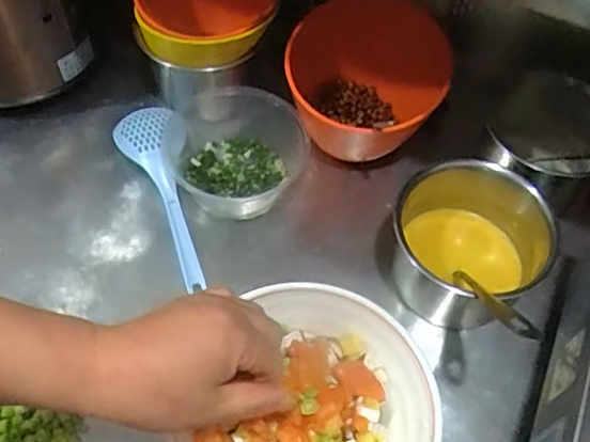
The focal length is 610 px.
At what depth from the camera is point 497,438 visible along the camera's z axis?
1.706ft

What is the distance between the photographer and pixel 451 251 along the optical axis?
0.597m

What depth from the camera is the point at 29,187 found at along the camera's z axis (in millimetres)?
636

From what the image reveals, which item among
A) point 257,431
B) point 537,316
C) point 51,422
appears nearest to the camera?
point 257,431

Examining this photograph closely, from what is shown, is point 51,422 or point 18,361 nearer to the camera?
point 18,361

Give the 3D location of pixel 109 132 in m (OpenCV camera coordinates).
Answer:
(-0.205, -0.097, 0.676)

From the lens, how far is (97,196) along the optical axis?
0.624 metres

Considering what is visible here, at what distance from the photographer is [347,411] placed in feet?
1.546

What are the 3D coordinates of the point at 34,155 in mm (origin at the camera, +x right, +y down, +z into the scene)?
(-277, -70, 652)

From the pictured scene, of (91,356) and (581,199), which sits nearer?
(91,356)

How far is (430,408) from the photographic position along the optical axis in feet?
1.470

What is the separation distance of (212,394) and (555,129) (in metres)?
0.489

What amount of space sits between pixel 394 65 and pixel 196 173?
300 mm

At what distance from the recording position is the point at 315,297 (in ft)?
1.620

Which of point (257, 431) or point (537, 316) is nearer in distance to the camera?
point (257, 431)

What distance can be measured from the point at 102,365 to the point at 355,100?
0.451m

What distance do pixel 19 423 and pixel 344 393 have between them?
10.19 inches

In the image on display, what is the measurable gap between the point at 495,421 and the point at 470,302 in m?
0.104

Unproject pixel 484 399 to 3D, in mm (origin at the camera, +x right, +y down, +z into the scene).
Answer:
(167, 158, 540)

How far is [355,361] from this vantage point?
1.590ft

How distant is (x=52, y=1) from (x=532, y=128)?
0.505 metres

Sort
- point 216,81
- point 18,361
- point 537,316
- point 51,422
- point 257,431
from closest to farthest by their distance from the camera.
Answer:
point 18,361
point 257,431
point 51,422
point 537,316
point 216,81

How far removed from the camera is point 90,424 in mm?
504
